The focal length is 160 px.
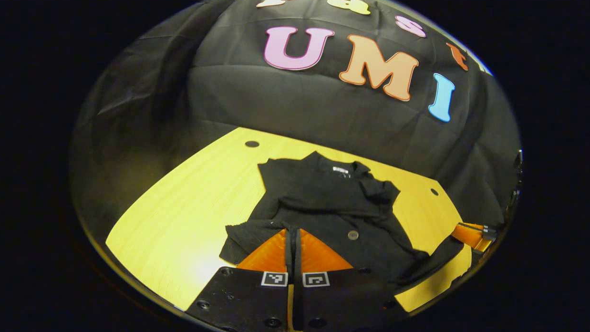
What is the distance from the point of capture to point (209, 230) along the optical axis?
212mm

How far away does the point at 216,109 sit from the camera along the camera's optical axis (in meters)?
0.65

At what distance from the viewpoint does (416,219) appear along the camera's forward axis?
33.7 centimetres

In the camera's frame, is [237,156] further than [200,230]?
Yes

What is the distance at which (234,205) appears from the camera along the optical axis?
274mm

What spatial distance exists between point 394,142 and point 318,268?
0.72 metres

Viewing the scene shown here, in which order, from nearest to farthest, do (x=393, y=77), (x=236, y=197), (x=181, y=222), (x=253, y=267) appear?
(x=253, y=267) → (x=181, y=222) → (x=236, y=197) → (x=393, y=77)

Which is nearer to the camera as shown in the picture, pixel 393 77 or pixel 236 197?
pixel 236 197

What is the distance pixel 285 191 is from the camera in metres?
0.31

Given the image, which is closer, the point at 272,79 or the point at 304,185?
the point at 304,185

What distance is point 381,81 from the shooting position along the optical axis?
446mm

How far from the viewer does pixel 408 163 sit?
64.7 cm

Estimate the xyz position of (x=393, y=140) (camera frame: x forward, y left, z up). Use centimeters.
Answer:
(59.1, -45.8, 13.3)

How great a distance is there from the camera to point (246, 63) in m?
0.50

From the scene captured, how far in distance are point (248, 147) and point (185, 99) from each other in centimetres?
61.9

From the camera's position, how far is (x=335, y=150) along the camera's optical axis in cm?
64.4

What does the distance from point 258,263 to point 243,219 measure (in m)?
0.19

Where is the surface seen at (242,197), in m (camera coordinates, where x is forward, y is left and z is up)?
(0.298, 0.110, -0.075)

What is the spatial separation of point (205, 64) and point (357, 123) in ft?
2.71

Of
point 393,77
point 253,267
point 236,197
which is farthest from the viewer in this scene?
point 393,77

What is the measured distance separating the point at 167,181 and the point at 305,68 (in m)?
0.64

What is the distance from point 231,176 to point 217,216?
128 millimetres

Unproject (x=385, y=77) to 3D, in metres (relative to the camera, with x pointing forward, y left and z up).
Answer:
(0.431, -0.365, 0.405)
